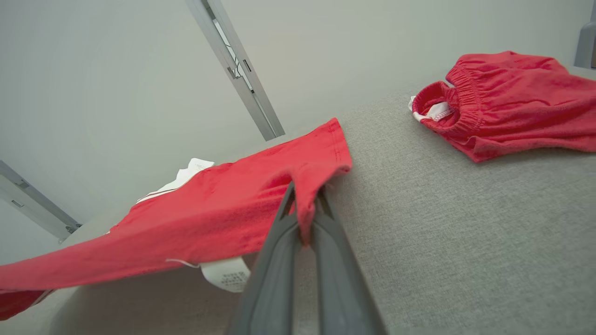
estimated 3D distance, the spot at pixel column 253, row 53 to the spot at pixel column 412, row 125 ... 522 mm
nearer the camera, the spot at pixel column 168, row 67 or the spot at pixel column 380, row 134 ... the spot at pixel column 380, row 134
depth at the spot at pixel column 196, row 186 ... 370 mm
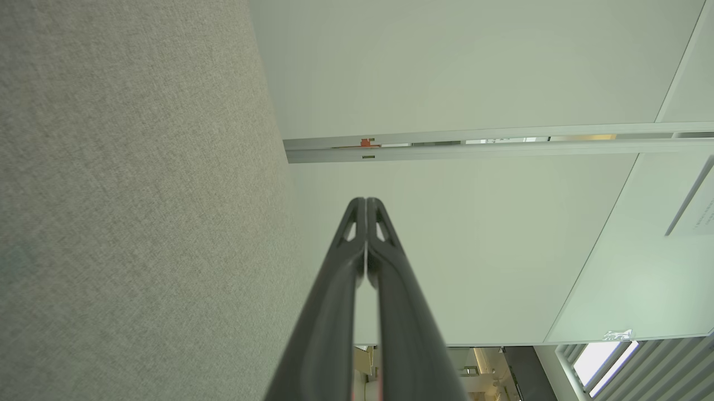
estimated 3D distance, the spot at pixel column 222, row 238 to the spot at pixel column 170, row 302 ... 70 mm
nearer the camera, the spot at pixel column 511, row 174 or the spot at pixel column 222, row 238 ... the spot at pixel column 222, row 238
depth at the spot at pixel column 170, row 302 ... 181 mm
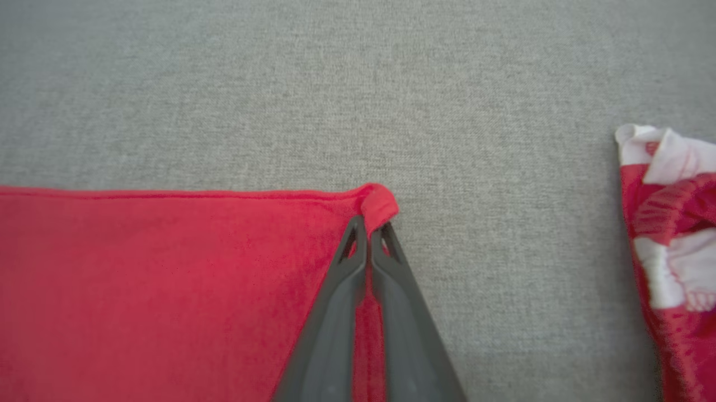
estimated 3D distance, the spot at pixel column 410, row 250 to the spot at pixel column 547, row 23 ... 154 mm
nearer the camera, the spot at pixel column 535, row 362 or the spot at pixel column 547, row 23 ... the spot at pixel column 535, row 362
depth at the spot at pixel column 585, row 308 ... 101 mm
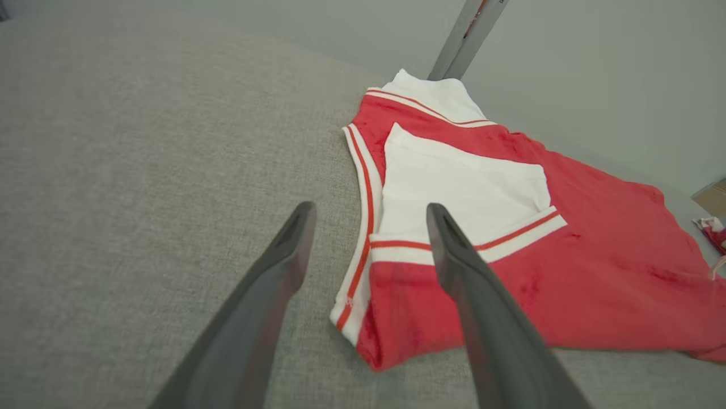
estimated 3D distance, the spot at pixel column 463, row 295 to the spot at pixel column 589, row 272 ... 188 mm
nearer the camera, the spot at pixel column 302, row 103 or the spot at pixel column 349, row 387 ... the spot at pixel column 349, row 387
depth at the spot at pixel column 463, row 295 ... 74 mm
